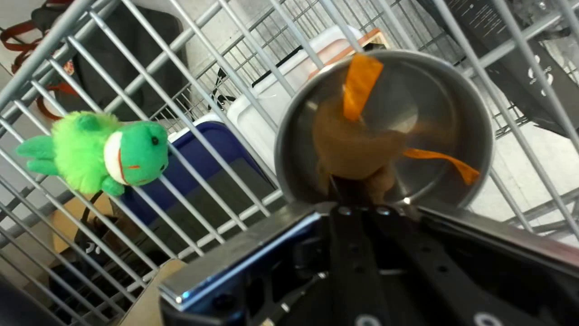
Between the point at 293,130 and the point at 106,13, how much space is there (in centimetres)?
12.9

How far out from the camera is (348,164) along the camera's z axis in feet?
0.54

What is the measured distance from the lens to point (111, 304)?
0.27m

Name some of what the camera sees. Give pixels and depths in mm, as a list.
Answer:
- pot [472, 104]: 137 mm

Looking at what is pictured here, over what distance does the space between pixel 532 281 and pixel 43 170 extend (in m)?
0.23

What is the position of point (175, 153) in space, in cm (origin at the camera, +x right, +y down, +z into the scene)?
(-7.1, -0.7, 20.8)

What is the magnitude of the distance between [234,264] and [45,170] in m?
0.16

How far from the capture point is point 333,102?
158 mm

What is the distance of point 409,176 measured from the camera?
0.17 metres

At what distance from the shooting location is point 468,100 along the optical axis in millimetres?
138

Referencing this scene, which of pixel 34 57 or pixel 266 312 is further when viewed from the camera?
pixel 34 57

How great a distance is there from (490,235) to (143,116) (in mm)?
188

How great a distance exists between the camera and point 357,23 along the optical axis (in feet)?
2.38

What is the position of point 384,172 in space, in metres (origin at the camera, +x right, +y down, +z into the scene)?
(0.048, 0.004, 0.167)

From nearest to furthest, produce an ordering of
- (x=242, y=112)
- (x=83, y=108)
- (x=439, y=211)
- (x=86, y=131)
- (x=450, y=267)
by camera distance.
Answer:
(x=450, y=267)
(x=439, y=211)
(x=86, y=131)
(x=242, y=112)
(x=83, y=108)

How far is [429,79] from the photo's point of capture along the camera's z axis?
0.14m

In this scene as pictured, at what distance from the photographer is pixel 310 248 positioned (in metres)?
0.12

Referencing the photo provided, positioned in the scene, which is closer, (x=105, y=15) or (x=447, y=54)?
(x=105, y=15)
